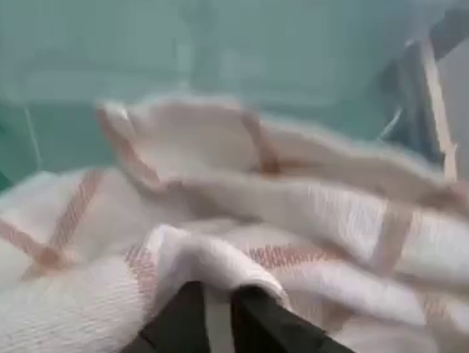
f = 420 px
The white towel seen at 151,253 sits 22 millimetres from the gripper's fingertips.
